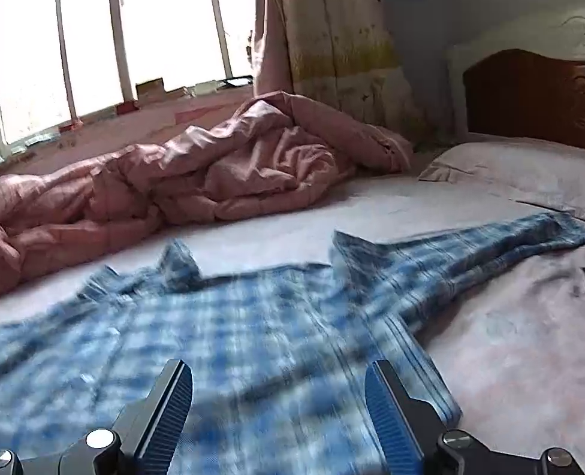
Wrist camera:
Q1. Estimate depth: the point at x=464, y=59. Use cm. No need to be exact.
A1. 133

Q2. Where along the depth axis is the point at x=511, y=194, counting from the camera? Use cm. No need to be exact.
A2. 71

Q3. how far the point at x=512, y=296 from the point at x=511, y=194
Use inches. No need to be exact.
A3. 18

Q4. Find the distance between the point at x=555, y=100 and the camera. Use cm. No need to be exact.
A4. 90

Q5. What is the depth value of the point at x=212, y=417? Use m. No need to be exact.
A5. 0.25

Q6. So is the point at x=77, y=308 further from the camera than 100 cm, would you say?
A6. no

